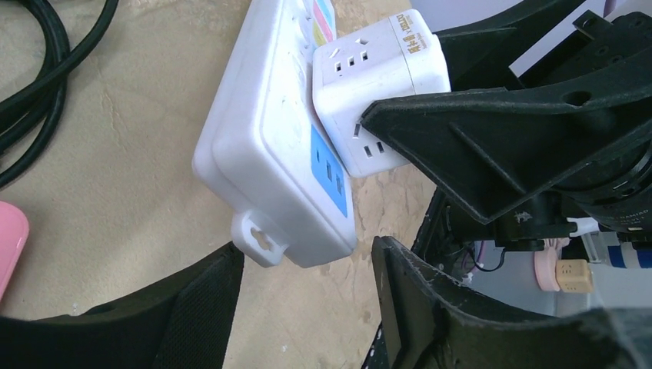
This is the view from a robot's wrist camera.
fingertips to the white power strip at (384,63) under 4.6cm? Write 1 for yes and 0 for no.
=> 0
